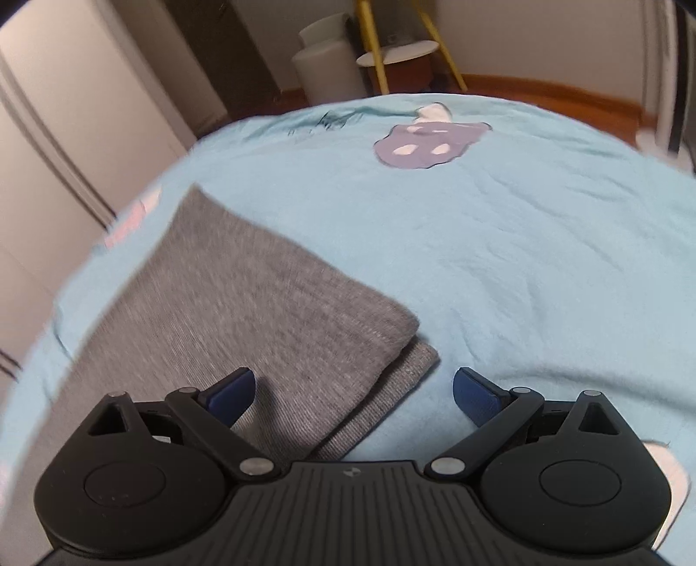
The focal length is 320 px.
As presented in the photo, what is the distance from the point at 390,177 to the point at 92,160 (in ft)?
4.12

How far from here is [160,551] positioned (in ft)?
0.10

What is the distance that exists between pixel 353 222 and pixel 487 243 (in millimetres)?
86

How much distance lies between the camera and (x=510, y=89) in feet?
3.96

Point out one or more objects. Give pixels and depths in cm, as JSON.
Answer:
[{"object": "yellow-legged side table", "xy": [398, 55], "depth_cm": 114.4}, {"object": "bed", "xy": [522, 244], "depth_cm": 16.4}]

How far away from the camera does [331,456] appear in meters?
0.13

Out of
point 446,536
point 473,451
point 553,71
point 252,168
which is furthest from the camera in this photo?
point 553,71

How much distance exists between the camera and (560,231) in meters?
0.16

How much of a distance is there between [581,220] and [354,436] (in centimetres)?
17.7

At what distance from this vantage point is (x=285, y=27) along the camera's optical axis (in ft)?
4.74

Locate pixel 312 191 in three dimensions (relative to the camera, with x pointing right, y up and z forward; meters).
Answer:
(-0.031, 0.087, 0.252)

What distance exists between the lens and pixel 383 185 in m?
0.22

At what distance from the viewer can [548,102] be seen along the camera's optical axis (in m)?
1.10

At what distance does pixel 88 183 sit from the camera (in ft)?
2.88

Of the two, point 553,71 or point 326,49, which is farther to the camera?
point 326,49

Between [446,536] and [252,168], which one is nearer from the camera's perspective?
[446,536]

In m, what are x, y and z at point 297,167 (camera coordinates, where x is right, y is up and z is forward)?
(-0.050, 0.125, 0.288)

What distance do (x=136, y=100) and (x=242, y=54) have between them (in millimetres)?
1307
